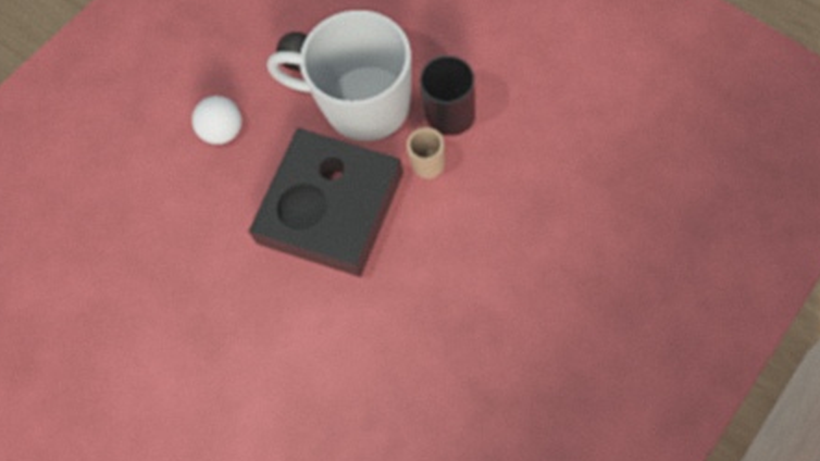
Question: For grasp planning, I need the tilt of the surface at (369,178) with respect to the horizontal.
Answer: 0°

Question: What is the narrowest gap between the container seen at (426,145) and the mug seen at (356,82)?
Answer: 1.0 inches

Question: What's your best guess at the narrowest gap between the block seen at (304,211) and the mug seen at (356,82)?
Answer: 0.5 inches

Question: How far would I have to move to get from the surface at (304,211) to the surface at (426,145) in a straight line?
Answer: 5.2 inches

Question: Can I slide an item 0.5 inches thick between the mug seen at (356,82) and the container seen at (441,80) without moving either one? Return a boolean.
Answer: false

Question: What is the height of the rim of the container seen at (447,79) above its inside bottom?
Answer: 2.6 inches

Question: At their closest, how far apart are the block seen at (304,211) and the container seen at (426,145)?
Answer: 0.3 inches

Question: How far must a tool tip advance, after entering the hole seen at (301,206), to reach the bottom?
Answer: 0.6 inches

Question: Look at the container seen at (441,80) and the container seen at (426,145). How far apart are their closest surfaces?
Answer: 0.6 inches

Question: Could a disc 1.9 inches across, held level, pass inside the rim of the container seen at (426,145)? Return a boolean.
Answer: false

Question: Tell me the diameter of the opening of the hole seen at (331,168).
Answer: 0.9 inches

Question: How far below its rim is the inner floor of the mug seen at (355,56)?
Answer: 3.3 inches

